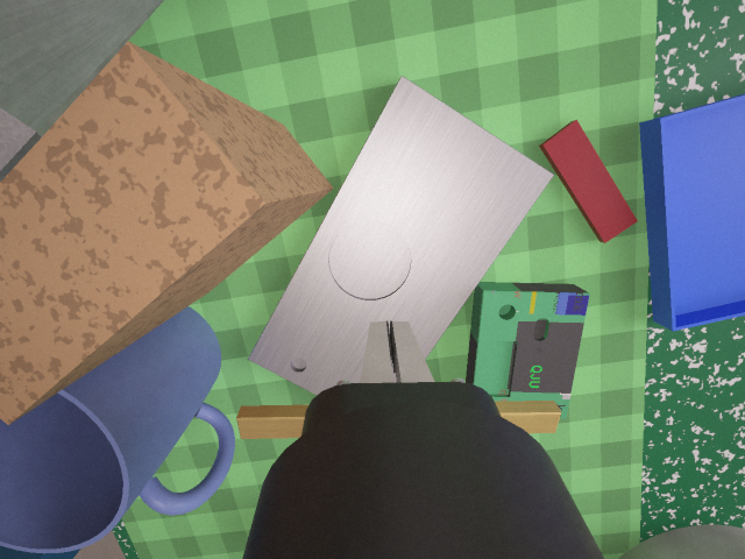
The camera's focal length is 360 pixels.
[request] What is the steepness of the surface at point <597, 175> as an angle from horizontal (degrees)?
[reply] 0
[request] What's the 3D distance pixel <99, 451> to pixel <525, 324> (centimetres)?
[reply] 27
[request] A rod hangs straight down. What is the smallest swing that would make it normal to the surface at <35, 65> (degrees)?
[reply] 90
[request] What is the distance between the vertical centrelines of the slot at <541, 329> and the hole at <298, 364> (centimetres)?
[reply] 16
